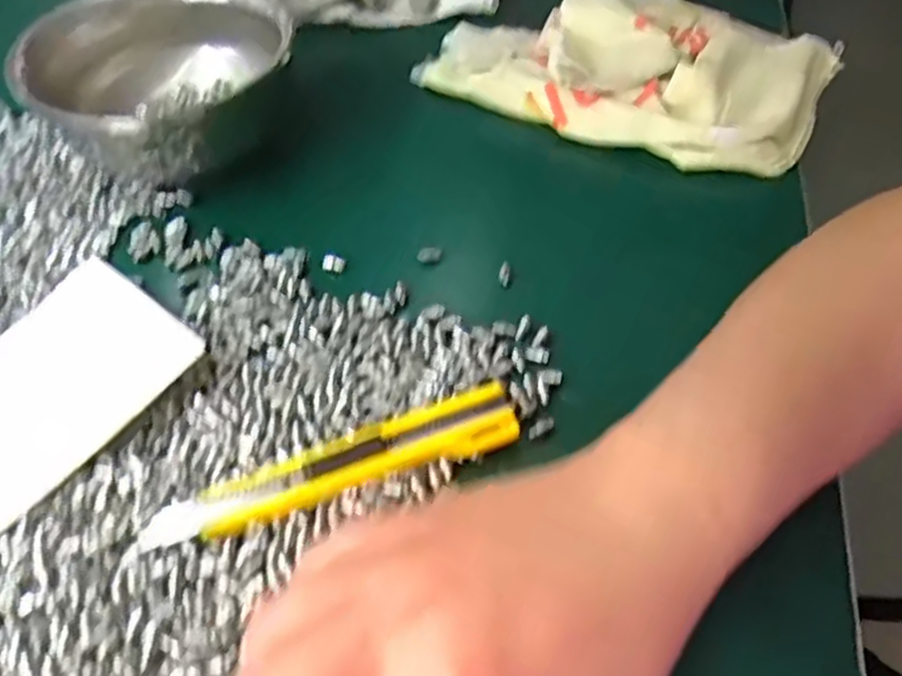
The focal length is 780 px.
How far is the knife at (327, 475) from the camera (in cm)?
28.5
